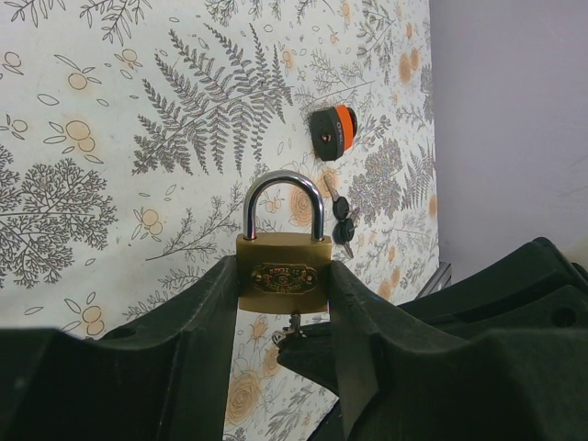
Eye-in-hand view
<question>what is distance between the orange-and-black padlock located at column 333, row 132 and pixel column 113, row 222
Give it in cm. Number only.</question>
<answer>19.8</answer>
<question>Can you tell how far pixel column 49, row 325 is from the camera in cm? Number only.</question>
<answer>17.5</answer>
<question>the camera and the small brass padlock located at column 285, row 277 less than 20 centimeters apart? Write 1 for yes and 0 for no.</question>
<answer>1</answer>
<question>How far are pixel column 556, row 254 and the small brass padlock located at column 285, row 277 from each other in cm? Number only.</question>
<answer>11.6</answer>
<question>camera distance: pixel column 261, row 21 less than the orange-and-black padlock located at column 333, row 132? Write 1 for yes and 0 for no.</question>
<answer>1</answer>
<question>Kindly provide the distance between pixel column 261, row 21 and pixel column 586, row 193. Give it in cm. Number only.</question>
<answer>53.6</answer>
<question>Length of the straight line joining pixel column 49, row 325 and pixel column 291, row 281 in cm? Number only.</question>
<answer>12.9</answer>
